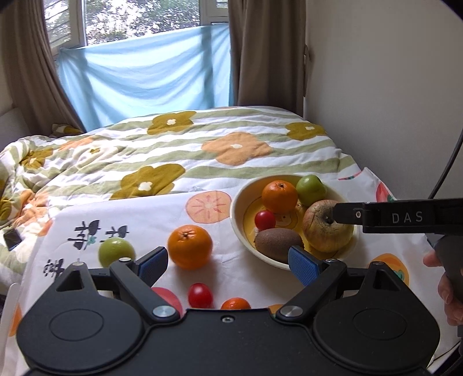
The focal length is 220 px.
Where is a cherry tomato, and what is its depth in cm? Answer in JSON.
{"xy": [199, 294], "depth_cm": 23.2}
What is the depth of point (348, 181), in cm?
42.0
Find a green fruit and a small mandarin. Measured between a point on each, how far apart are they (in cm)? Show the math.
Green fruit: pixel (115, 251), depth ~ 25.1 cm
Small mandarin: pixel (234, 303), depth ~ 21.6 cm
Offset across the image ~ 16.1 cm
Depth offset = 25.1 - 21.6 = 3.5 cm
Straight-line distance = sqrt(offset across the image**2 + depth offset**2) = sqrt(16.1**2 + 3.5**2) = 16.5 cm
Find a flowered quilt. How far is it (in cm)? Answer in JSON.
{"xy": [174, 150], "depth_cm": 89.8}
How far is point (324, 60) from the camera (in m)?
1.000
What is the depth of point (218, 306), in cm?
24.2
